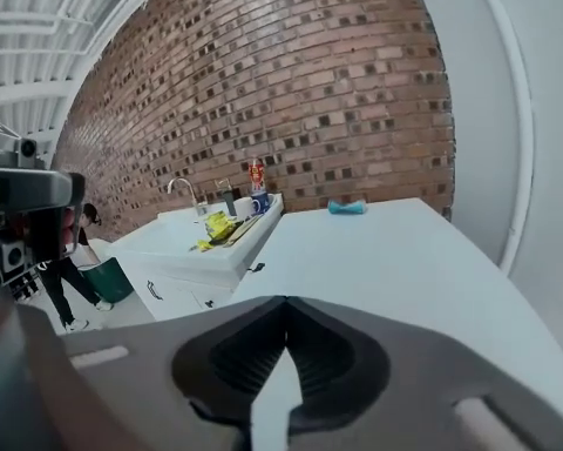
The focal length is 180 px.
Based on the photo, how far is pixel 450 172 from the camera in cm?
58.2

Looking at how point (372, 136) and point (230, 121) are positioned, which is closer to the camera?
point (372, 136)

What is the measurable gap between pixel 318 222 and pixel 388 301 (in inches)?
15.76

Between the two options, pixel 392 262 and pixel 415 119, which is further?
pixel 415 119

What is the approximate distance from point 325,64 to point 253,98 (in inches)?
13.94

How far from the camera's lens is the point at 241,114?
74.4 cm

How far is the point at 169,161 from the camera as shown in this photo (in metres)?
0.994

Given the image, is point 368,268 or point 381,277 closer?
point 381,277

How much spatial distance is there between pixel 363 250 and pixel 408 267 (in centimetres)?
12.4

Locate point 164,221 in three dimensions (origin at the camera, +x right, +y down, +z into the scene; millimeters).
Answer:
(-840, -15, 1153)

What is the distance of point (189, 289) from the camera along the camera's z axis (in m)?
0.677

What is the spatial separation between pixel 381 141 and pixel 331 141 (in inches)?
8.60

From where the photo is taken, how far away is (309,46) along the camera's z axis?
522mm

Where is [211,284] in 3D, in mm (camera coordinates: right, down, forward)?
(-246, 212, 599)

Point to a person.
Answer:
(65, 263)

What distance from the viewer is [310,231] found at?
23.66 inches

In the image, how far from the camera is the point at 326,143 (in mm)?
704

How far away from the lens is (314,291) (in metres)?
0.362
